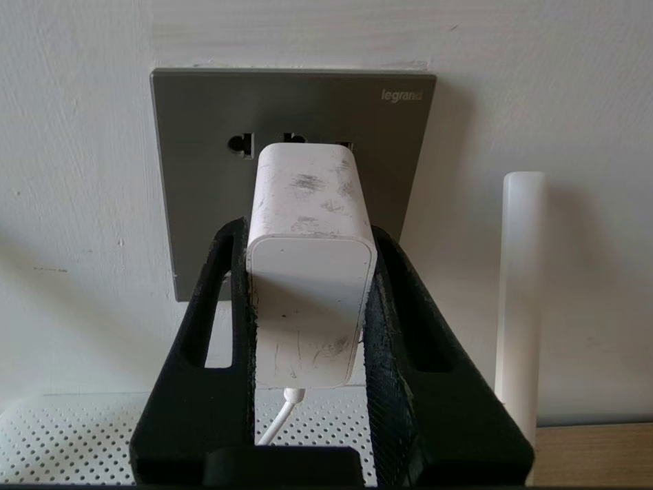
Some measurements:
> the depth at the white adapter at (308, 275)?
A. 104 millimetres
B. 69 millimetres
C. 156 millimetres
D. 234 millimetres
A
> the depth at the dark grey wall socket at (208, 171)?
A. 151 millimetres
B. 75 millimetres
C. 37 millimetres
A
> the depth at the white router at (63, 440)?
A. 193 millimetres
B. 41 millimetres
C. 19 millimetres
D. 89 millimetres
A
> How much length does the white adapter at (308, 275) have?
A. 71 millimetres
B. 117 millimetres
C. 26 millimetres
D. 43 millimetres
A
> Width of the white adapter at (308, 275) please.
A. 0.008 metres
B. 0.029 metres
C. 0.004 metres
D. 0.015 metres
B
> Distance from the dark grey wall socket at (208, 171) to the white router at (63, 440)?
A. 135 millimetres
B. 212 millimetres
A
